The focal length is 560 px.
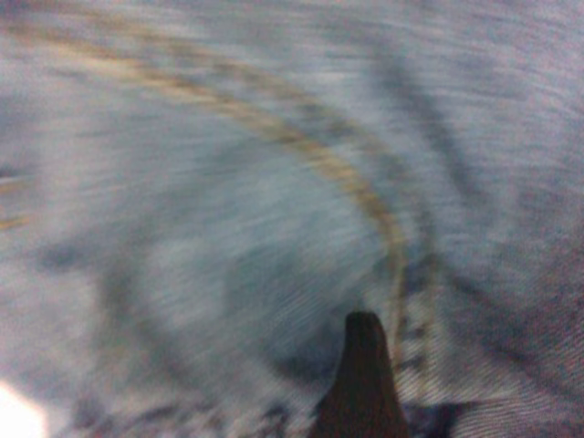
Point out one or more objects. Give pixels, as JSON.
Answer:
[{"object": "denim", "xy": [228, 228]}]

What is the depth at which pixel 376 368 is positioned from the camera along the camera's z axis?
0.101m

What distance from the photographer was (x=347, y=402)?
91mm

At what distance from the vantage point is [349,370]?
101 mm
